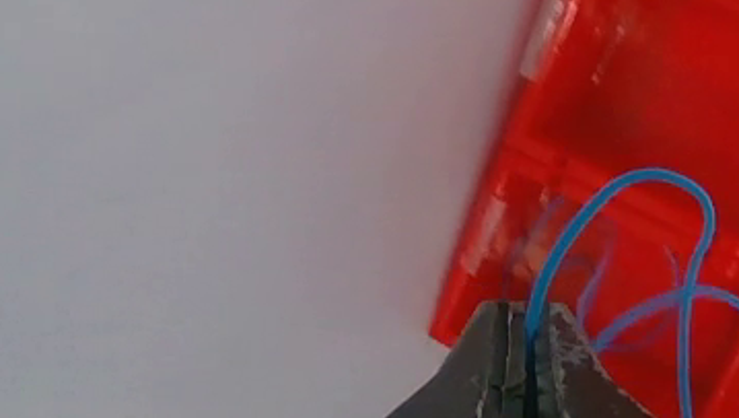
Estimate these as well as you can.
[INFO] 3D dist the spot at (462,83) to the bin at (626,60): 5.1 inches
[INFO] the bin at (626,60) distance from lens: 20.3 inches
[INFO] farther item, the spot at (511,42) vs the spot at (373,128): the spot at (511,42)
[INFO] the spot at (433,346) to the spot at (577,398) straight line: 17.6 inches
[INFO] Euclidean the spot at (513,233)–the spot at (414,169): 3.6 inches
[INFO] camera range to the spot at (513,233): 19.9 inches
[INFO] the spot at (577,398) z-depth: 3.7 inches
